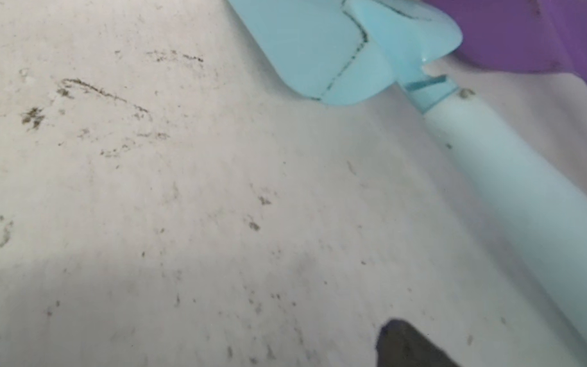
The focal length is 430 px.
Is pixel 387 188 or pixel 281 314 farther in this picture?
pixel 387 188

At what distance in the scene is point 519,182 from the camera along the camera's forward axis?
0.468 feet

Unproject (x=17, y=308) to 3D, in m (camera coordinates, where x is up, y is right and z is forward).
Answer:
(-0.032, -0.073, 0.107)

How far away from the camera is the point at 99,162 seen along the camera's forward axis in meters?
0.132

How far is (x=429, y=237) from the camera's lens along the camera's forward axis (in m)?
0.158

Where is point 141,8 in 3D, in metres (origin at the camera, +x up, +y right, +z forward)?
(0.068, -0.062, 0.164)

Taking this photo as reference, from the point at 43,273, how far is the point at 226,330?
2.09 inches

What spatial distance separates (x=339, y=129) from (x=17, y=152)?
113 millimetres

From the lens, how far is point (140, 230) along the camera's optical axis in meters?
0.128

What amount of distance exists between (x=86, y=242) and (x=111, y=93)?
52 millimetres

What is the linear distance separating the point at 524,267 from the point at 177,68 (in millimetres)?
126

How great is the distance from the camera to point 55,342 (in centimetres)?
10.8

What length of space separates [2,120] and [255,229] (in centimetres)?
9.1

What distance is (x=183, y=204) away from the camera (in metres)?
0.135

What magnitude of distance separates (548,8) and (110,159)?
0.554 feet

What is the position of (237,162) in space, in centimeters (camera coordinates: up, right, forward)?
(0.7, -1.9, 14.8)

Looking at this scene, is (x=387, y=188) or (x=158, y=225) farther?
(x=387, y=188)

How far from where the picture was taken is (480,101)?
14.7cm

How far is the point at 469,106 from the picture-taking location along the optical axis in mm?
146

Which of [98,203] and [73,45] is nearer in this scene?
[98,203]

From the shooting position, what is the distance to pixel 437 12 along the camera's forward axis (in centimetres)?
17.5
